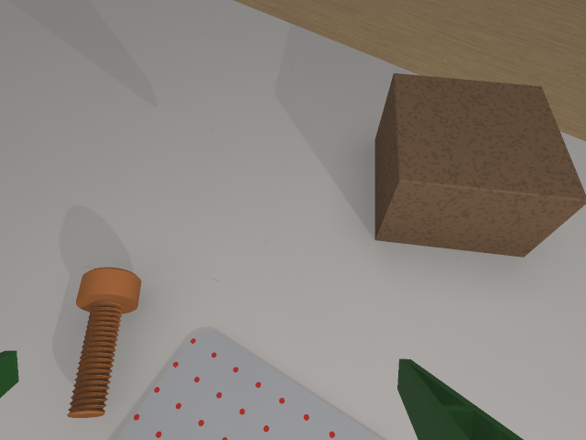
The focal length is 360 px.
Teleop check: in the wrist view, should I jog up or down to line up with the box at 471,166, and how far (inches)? 2 up
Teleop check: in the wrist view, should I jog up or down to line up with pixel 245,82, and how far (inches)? 5 up
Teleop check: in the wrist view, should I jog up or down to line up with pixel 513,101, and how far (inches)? 4 up
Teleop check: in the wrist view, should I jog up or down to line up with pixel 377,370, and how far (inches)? 2 down
